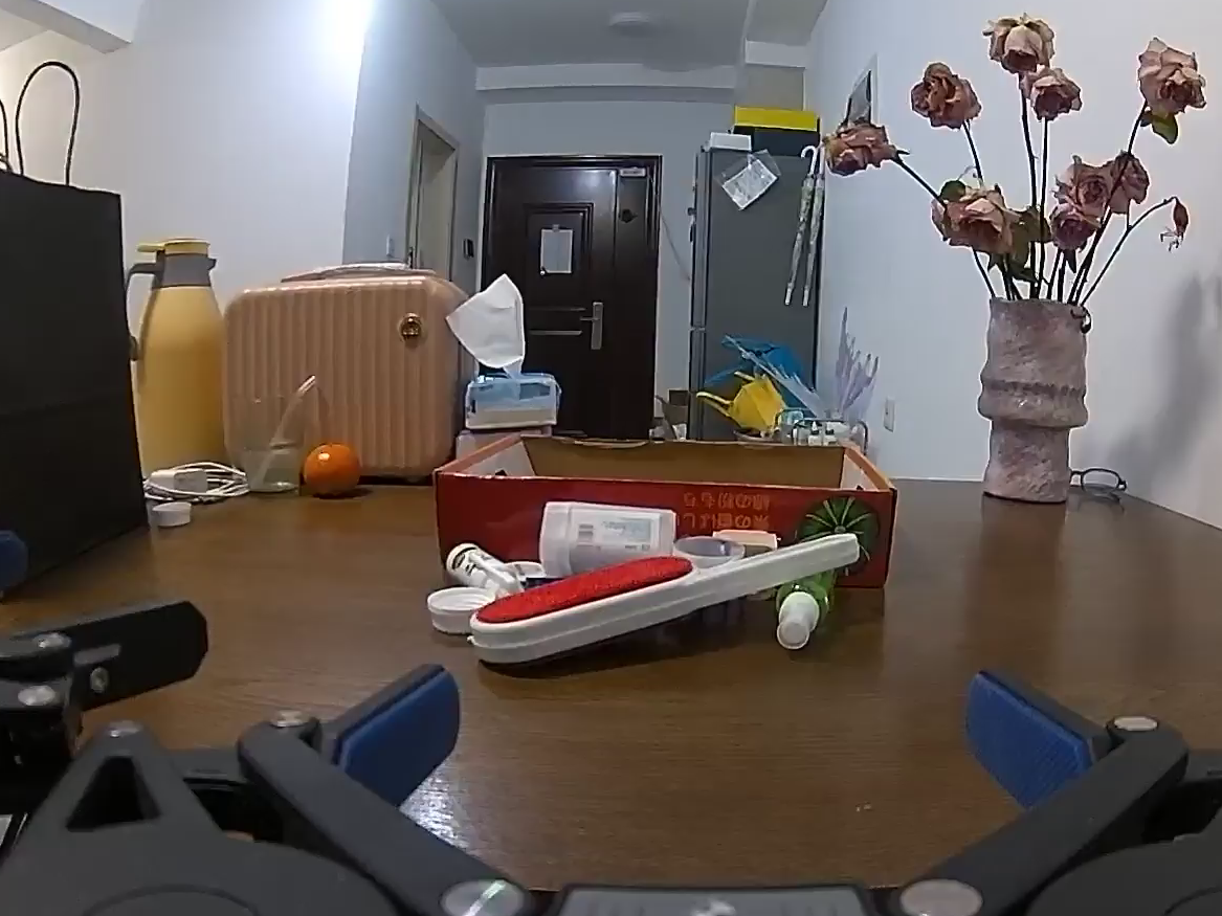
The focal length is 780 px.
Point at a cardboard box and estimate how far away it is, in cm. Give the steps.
Location: (494, 492)
Edge pixels: (436, 484), (893, 520)
Apparent size = sqrt((893 - 436)**2 + (520 - 484)**2) = 458 px
True size ~ 32.3 cm
Distance from the camera = focal length * true size / apparent size = 780 * 32.3 / 458 = 55.0 cm
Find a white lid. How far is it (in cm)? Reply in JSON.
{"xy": [797, 615], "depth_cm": 42.4}
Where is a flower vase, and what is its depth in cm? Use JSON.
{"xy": [1036, 341], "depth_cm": 83.1}
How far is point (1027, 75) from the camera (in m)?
0.663
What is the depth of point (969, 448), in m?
1.637
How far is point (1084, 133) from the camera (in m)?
1.049
